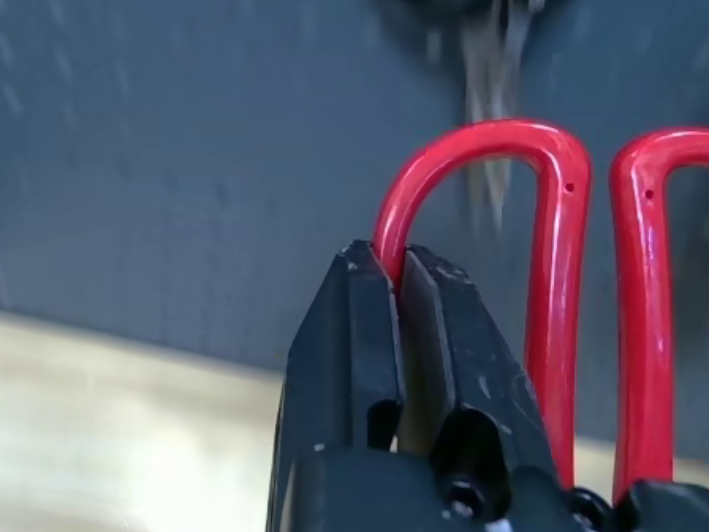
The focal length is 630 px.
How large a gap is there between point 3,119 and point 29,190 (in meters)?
0.037

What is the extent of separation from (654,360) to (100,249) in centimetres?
27.2

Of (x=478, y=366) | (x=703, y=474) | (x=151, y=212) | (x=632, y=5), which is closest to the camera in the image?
(x=478, y=366)

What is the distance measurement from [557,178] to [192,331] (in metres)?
0.276

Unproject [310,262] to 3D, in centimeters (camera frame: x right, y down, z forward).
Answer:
(-2.2, -0.2, 30.6)

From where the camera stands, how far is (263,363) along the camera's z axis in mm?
361

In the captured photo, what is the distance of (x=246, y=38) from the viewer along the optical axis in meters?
0.231

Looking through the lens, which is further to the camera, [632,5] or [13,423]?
[13,423]

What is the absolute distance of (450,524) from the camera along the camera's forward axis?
0.188ft

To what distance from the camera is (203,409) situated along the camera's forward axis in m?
0.382

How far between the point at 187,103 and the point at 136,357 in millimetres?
175

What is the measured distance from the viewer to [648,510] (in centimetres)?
6.4

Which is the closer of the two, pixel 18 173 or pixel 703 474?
pixel 18 173

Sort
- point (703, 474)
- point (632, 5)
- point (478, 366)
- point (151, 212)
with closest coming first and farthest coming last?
point (478, 366), point (632, 5), point (151, 212), point (703, 474)

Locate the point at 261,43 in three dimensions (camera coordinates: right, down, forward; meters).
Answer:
(-0.035, -0.084, 0.232)

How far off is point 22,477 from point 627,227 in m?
0.351

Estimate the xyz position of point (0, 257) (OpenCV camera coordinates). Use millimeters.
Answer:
(-181, -4, 316)

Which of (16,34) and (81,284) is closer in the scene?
(16,34)

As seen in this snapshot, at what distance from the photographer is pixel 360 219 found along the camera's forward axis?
0.286m

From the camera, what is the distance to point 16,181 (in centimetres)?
28.2

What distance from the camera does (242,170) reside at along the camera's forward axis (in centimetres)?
27.2

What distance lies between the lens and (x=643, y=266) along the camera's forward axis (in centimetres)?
9.9

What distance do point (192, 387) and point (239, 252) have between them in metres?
0.118
